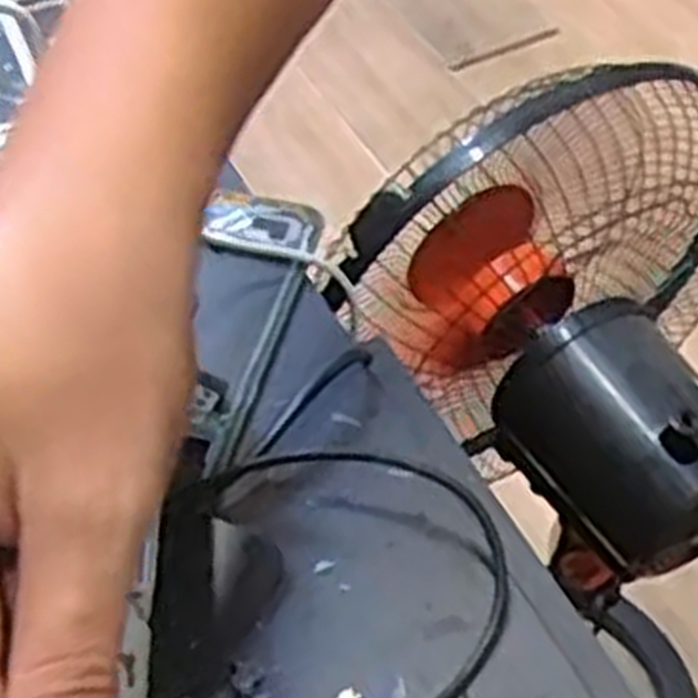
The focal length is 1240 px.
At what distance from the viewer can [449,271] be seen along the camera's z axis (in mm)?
822

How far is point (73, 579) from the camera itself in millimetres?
238

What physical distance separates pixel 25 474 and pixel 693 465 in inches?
21.20

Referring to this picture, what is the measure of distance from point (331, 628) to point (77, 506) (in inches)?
6.48

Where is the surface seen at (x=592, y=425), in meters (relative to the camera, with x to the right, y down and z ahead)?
(0.143, 0.046, 0.745)

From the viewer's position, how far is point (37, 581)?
23.9 cm

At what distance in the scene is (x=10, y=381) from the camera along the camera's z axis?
23.1cm

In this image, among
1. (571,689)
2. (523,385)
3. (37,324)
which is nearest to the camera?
(37,324)

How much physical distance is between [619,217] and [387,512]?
1.406ft

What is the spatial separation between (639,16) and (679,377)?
1267mm

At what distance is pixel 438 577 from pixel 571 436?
373mm

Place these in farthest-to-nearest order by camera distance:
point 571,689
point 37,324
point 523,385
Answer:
point 523,385 > point 571,689 > point 37,324

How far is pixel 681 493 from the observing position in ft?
2.333

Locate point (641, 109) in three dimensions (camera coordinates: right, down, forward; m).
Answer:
(0.173, -0.140, 0.769)

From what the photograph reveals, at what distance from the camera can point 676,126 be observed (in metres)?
0.783

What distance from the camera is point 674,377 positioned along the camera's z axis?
745 mm

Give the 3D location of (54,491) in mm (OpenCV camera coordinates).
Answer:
(-57, 28, 235)

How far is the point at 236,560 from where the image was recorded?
15.53 inches

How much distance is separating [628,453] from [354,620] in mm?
382

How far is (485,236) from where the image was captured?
82.3cm

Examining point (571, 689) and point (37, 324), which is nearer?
point (37, 324)

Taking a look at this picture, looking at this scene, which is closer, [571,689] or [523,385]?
[571,689]
